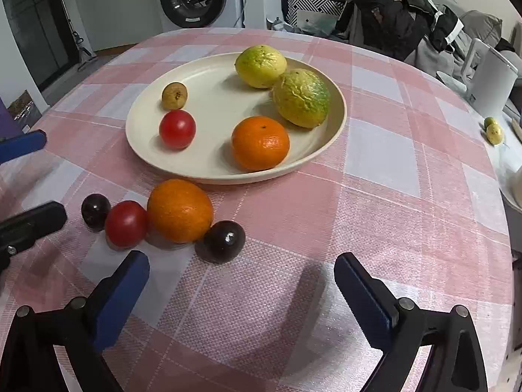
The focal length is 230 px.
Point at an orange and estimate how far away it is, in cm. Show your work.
Location: (260, 142)
Endpoints: (231, 143), (289, 143)
Size in pixels = 289 - 231 = 58 px
Real size ~ 3.8 cm
Depth = focal length * real size / size in pixels = 230 * 3.8 / 58 = 15.1 cm
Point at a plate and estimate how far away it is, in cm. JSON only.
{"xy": [219, 101], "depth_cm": 22.0}
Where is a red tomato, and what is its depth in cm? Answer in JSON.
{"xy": [177, 126], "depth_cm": 16.4}
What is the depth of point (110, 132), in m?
0.218
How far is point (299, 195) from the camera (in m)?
0.155
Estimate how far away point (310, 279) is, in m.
0.122
